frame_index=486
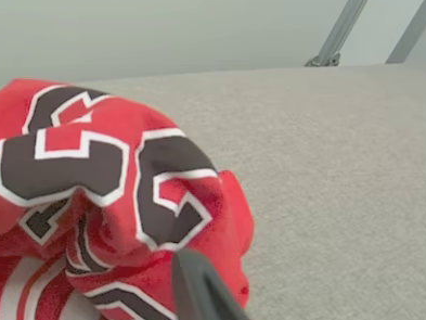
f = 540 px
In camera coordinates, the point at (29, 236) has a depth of 17.0 cm.
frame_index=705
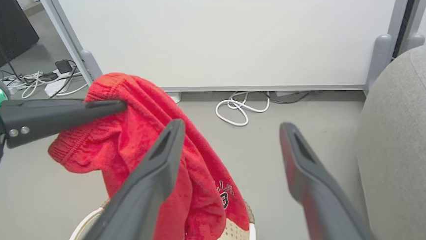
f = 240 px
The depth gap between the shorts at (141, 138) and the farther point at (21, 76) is 111.9 cm.
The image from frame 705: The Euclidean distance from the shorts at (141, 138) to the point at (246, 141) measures 55.1 cm.
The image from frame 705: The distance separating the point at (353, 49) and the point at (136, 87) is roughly 64.9 cm.
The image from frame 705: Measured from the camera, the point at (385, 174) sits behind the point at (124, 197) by 24.5 cm.
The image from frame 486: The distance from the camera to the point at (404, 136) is 55.0 cm.
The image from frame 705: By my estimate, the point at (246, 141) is 72.6 cm from the camera.
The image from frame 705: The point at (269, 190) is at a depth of 58.8 cm.
